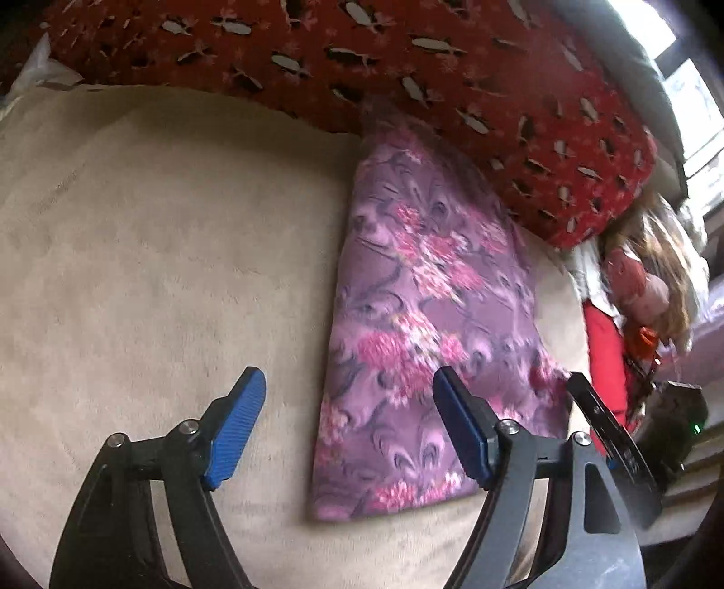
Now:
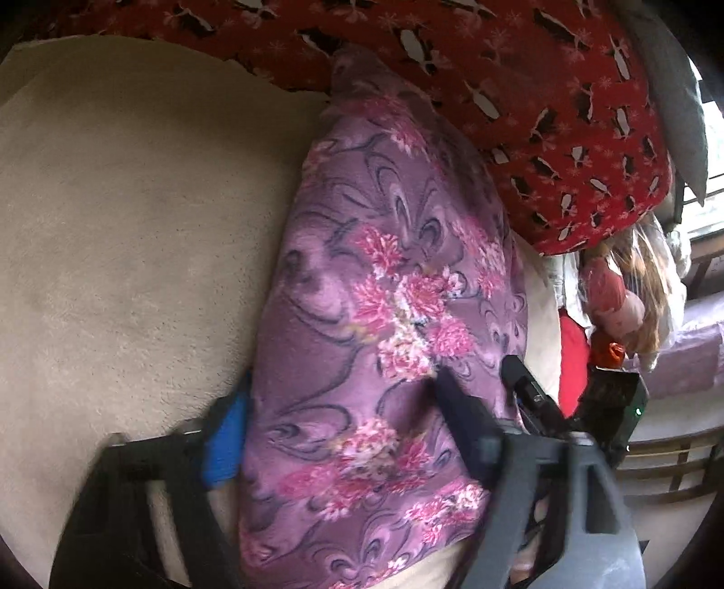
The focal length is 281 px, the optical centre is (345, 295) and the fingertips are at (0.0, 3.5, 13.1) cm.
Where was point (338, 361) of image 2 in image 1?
[391, 267]
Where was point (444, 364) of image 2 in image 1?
[462, 291]
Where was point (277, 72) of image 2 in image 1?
[316, 119]
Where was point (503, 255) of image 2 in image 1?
[503, 232]
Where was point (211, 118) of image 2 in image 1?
[283, 149]
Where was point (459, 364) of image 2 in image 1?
[475, 292]
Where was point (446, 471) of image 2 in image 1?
[484, 374]
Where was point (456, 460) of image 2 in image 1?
[489, 366]
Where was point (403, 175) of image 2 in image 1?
[416, 175]
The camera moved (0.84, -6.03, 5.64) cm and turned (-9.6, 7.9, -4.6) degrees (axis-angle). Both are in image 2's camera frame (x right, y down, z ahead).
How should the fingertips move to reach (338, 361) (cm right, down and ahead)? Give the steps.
In image 1: (391, 267)
Lens distortion: small
With the camera's turn undone = (391, 267) rotated by (9.6, -7.9, 4.6) degrees = (357, 221)
Parallax in y = 221 − 361 = -140 px
Pixels from centre = 221 − 295 = -74 px
Depth = (focal length × move down − pixels from centre × move ahead) ÷ parallax = (281 × (-6.03) − (-74) × 5.64) ÷ (-140) = (-1694.43 − (-417.36)) ÷ (-140) = -1277.07 ÷ (-140) = 9.1 cm
Right of the camera = (x − centre x) × depth ÷ focal length = (338 − 345) × 9.1 ÷ 281 = -0.2 cm
Down from the camera = (y − centre y) × depth ÷ focal length = (361 − 295) × 9.1 ÷ 281 = 2.1 cm
Offset = (right, down, depth) − fingertips = (-0.2, 2.1, 9.1) − (0.0, 3.5, 13.1) = (-0.2, -1.4, -4.0) cm
If I closed now, would that point be between the fingertips? no
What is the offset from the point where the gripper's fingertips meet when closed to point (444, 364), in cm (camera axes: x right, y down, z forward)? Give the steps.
In image 1: (462, 291)
Lens distortion: small
With the camera's turn undone = (462, 291) rotated by (9.6, -7.9, 4.6) degrees = (422, 252)
Parallax in y = 252 − 364 = -112 px
Pixels from centre = 252 − 295 = -43 px
Depth = (focal length × move down − pixels from centre × move ahead) ÷ parallax = (281 × (-6.03) − (-43) × 5.64) ÷ (-112) = (-1694.43 − (-242.52)) ÷ (-112) = -1451.91 ÷ (-112) = 13.0 cm
Right of the camera ≈ 4.9 cm
Down from the camera ≈ 3.4 cm
Offset = (right, down, depth) − fingertips = (4.9, 3.4, 13.0) − (0.0, 3.5, 13.1) = (4.9, -0.1, -0.1) cm
If I closed now, would that point be between the fingertips? maybe
